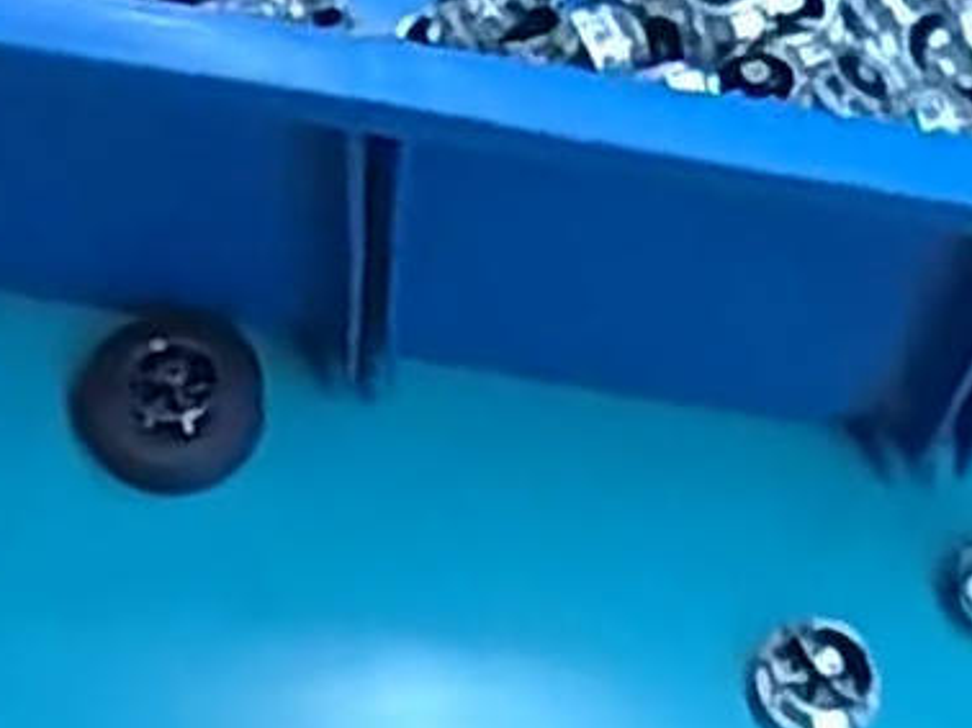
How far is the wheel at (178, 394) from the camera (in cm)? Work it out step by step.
Edge pixels: (67, 405), (265, 405)
Real size ≈ 4.2 cm
Apparent size = 265 − 67 = 198 px
Focal length ≈ 2000 px
Distance = focal length × real size / apparent size = 2000 × 4.2 / 198 = 42.4 cm
